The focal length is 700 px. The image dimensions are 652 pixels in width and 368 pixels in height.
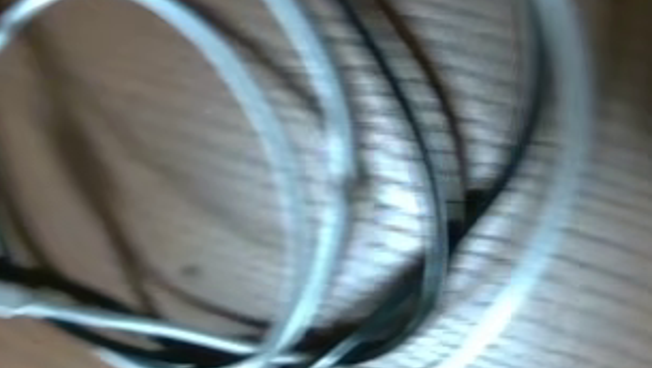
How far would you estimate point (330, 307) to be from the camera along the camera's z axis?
15.7 cm

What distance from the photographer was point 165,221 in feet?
0.541

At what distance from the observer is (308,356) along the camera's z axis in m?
0.162

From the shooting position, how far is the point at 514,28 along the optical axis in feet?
0.389

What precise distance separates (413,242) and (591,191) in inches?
1.44

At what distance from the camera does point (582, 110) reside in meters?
0.119

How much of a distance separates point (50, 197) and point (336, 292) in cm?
7.6

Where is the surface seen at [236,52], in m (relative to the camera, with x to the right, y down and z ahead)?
(-0.017, -0.025, 0.140)

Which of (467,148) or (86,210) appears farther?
(86,210)

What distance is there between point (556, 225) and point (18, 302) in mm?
141

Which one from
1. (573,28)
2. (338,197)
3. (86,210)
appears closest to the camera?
(573,28)

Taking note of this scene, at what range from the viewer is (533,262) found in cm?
13.3

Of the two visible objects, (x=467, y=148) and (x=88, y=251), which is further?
(x=88, y=251)

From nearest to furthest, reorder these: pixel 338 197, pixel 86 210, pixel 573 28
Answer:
pixel 573 28 < pixel 338 197 < pixel 86 210

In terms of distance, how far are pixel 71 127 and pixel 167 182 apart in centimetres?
2.6

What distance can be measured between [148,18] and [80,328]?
8.9 centimetres

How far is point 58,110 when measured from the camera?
0.164 metres

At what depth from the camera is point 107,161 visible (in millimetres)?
164

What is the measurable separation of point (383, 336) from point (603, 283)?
0.049 metres

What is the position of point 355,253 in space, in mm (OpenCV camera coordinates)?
(7, 15, 148)

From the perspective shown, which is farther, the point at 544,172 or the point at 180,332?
the point at 180,332

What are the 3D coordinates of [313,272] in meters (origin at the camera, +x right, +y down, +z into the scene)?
(-0.003, 0.020, 0.154)

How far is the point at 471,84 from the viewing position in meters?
0.125
